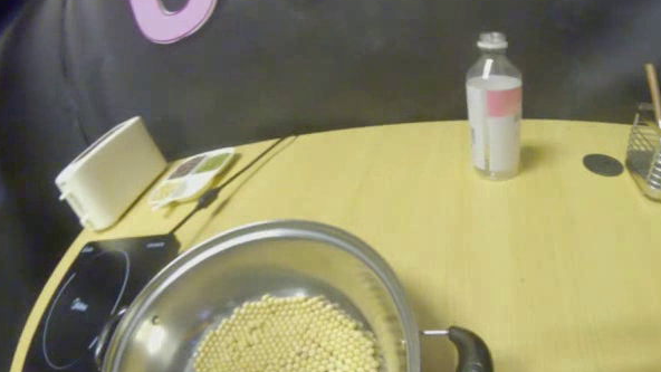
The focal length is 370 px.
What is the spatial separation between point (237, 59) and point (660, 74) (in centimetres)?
69.6

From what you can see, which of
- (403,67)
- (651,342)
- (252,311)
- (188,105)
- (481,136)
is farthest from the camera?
(188,105)

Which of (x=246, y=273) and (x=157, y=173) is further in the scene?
(x=157, y=173)

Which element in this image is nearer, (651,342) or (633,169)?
(651,342)

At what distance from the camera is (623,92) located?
0.41m

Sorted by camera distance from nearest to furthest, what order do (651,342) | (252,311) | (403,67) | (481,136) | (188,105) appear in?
(651,342)
(252,311)
(481,136)
(403,67)
(188,105)

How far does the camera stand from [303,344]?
273mm

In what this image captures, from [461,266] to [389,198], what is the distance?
0.500 feet

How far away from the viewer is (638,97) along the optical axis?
15.66 inches

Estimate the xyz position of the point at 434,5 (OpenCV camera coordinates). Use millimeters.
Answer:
(117, -309, 452)

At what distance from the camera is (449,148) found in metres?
0.50

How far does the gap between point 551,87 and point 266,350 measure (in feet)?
1.80

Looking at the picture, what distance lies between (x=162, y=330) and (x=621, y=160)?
0.59 metres

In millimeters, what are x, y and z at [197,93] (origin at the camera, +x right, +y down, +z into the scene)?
(-281, -221, 672)

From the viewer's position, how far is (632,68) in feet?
1.23

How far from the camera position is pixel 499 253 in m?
0.30

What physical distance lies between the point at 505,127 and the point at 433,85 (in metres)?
0.22

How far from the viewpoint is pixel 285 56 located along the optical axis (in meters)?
0.59

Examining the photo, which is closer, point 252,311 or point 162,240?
point 252,311

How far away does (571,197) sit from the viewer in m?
0.34

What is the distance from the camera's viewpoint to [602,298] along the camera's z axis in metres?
0.22

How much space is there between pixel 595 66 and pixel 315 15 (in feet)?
1.43

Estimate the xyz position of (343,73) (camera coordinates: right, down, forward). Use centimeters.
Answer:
(0.8, -21.6, 58.3)
